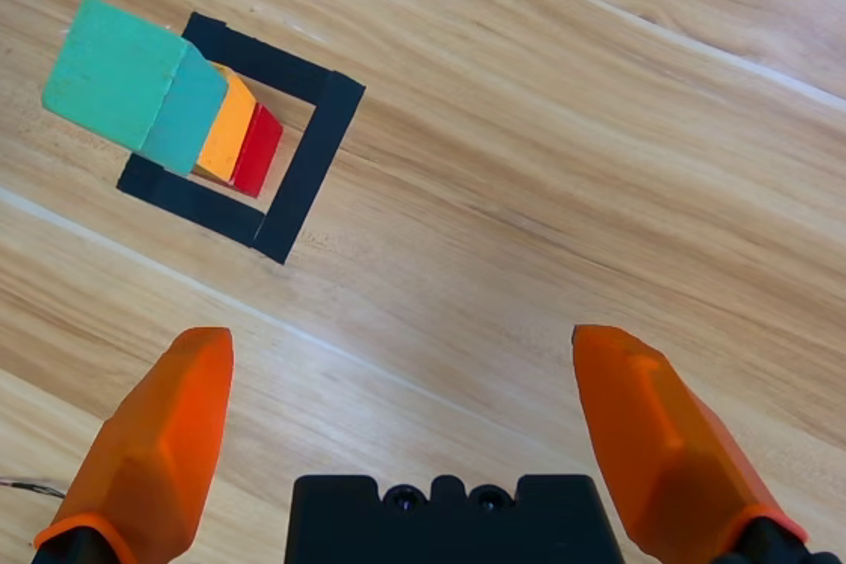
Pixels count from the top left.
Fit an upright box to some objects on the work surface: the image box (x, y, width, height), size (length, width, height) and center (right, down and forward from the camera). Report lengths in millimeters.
- red block: [231, 104, 53, 94], [39, 6, 43], [-80, -63, 289] mm

